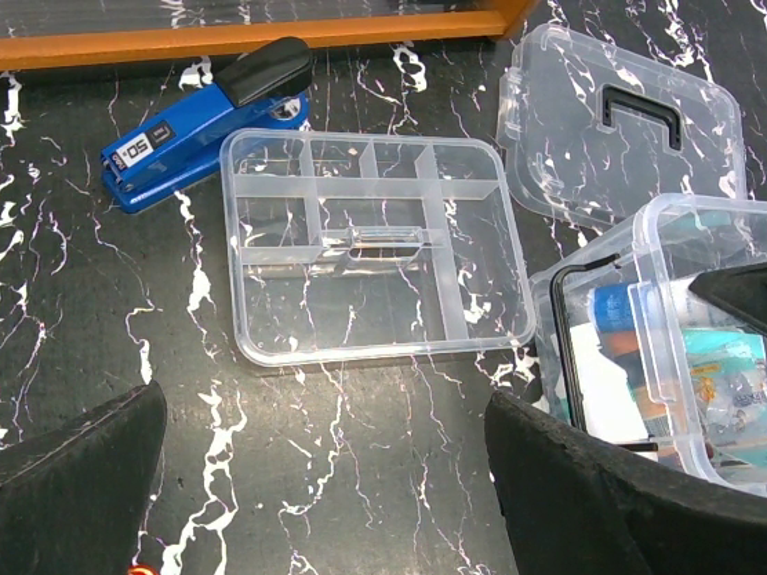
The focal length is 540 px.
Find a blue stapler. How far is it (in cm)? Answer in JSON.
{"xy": [170, 152], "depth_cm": 31.9}
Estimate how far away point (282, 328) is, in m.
0.348
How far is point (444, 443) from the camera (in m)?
0.358
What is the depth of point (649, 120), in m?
0.464
